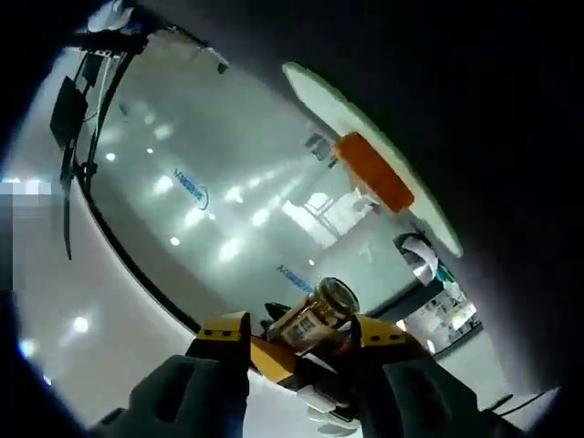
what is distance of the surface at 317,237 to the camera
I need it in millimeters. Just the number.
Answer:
767
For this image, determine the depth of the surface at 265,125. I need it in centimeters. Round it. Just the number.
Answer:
64
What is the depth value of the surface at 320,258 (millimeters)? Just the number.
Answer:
798
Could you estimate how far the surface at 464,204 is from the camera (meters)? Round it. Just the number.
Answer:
0.09
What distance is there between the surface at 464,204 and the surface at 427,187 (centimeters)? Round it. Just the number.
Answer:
5
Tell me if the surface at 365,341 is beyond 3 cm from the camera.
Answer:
yes
